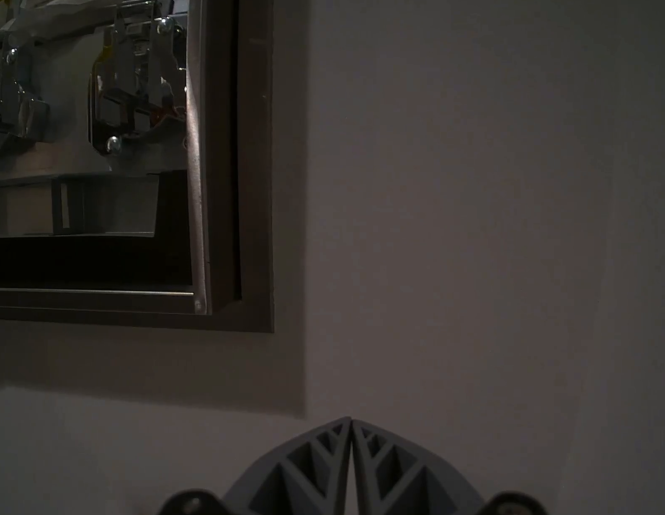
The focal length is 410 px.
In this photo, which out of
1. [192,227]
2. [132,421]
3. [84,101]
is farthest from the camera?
[132,421]

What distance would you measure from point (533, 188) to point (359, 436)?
0.240 metres

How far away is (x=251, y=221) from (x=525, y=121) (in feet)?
0.677

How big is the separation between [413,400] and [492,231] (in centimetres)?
14.3

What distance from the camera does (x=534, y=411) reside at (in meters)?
0.297

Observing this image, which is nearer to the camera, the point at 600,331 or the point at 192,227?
the point at 192,227

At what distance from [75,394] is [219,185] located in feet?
0.787

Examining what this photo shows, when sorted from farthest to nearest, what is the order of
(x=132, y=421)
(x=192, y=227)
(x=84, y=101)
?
(x=132, y=421) > (x=84, y=101) > (x=192, y=227)

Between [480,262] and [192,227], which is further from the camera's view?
[480,262]

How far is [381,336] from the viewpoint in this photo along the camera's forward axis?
1.004 ft

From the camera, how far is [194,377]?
12.84 inches

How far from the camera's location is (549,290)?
0.945 feet

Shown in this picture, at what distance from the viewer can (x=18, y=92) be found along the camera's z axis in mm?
268

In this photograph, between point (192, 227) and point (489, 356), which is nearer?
point (192, 227)

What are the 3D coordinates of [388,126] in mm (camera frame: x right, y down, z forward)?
(38, -93, 291)

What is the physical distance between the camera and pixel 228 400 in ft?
1.068

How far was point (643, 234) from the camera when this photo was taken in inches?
10.82

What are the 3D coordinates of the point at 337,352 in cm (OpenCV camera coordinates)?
(0.3, 7.2, 31.1)

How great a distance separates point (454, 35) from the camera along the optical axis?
28.0 centimetres

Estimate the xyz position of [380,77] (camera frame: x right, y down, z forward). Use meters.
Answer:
(0.033, -0.126, 0.288)

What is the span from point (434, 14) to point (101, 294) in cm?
29.6

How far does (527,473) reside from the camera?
302 mm
